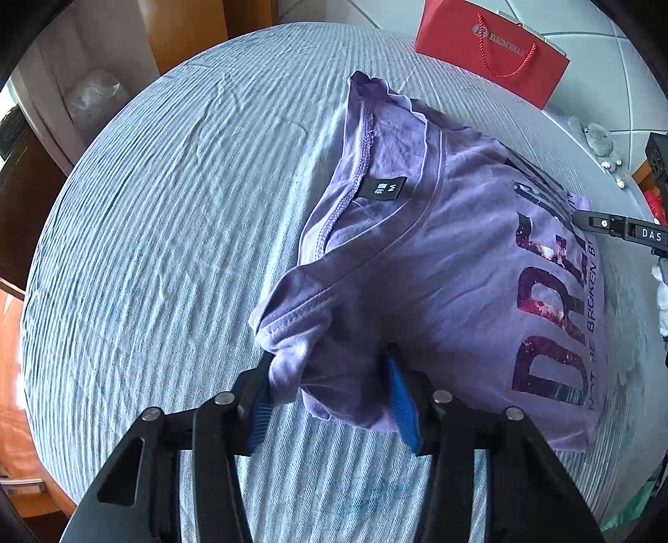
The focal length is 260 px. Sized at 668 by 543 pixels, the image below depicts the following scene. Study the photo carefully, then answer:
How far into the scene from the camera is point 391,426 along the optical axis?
0.351 feet

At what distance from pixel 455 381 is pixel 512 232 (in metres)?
0.106

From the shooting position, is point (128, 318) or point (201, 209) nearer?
point (128, 318)

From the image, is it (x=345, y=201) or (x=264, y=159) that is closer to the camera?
(x=345, y=201)

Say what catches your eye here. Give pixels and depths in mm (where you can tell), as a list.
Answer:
- red paper bag [493,50]
- purple T-shirt [451,259]: 133 mm
- blue striped bedcover [166,233]: 161 mm

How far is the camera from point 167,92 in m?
0.248

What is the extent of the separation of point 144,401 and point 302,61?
1.455 feet

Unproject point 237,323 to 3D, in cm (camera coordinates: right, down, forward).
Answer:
(-5.6, 2.4, 14.4)

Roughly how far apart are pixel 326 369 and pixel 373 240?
0.220 ft

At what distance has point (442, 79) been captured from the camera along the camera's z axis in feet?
0.963

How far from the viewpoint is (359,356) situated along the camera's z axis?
109 millimetres

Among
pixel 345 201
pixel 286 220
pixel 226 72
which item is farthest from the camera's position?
pixel 226 72

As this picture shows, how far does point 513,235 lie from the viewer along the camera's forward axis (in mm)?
140

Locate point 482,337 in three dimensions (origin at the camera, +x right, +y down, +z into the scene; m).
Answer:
(0.082, 0.030, 0.121)

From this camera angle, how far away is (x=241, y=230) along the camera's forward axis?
0.164 m

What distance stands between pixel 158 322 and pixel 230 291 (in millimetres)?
56

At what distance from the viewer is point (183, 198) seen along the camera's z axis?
17.3 cm

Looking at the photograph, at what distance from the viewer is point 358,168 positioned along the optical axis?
0.161 meters
